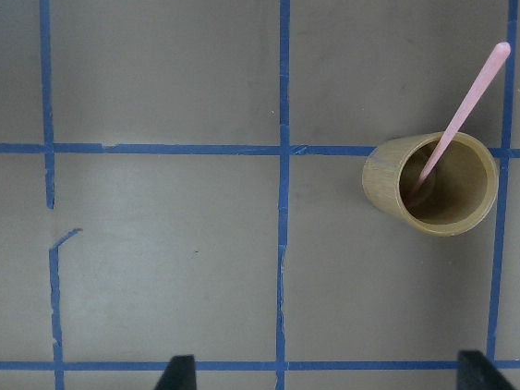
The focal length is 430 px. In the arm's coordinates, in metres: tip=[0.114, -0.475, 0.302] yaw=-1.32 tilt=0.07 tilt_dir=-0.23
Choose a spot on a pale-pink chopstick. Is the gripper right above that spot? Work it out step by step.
Pale-pink chopstick: pixel (461, 115)
Where the gripper would land: (294, 246)
Gap right in the picture ≈ 0.112 m
Gap up in the picture ≈ 0.113 m
Picture right, in the arm's axes = (cos(yaw), sin(yaw)) = (cos(-1.32), sin(-1.32)) = (0.248, -0.969)
Picture up, in the arm's axes = (-sin(yaw), cos(yaw)) = (0.969, 0.248)
Move = gap right * picture right + gap up * picture up = 0.112 * (0.248, -0.969) + 0.113 * (0.969, 0.248) = (0.137, -0.081) m
New position = tip + move = (0.114, -0.475) + (0.137, -0.081) = (0.251, -0.556) m
Distance to move = sqrt(0.137^2 + (-0.081)^2) = 0.159 m
Lined up (within 0.02 m)? 0.159 >= 0.02, so no
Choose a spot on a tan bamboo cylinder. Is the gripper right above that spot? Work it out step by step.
Tan bamboo cylinder: pixel (433, 183)
Where the gripper would land: (294, 246)
Gap right in the picture ≈ 0.145 m
Gap up in the picture ≈ 0.066 m
Picture right, in the arm's axes = (cos(yaw), sin(yaw)) = (cos(-1.32), sin(-1.32)) = (0.248, -0.969)
Picture up, in the arm's axes = (-sin(yaw), cos(yaw)) = (0.969, 0.248)
Move = gap right * picture right + gap up * picture up = 0.145 * (0.248, -0.969) + 0.066 * (0.969, 0.248) = (0.100, -0.124) m
New position = tip + move = (0.114, -0.475) + (0.100, -0.124) = (0.214, -0.599) m
Distance to move = sqrt(0.100^2 + (-0.124)^2) = 0.159 m
Lined up (within 0.02 m)? 0.159 >= 0.02, so no
